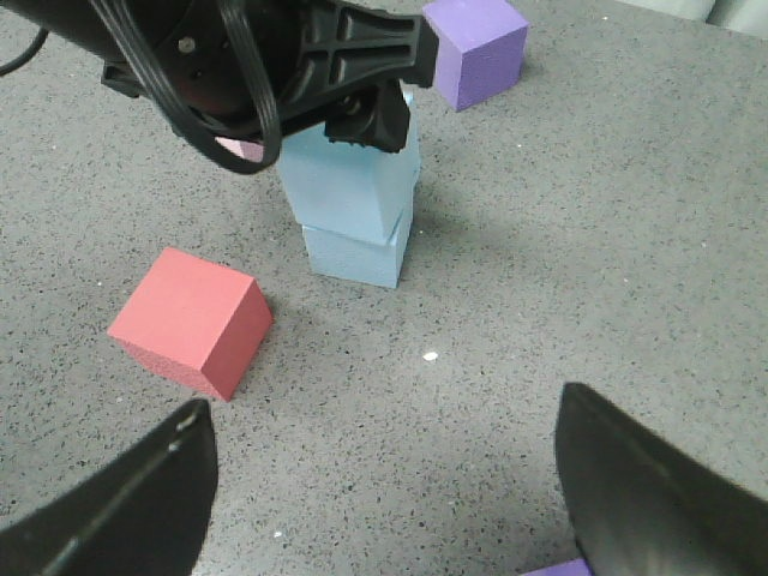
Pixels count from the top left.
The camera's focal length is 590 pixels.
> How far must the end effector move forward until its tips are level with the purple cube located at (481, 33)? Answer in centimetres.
37.7
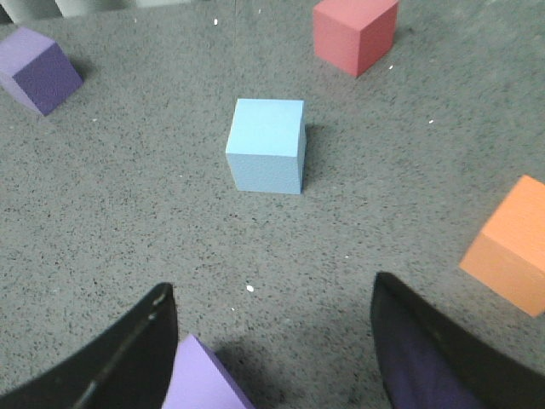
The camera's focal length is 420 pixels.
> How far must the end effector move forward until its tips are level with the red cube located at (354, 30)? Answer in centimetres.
33.8
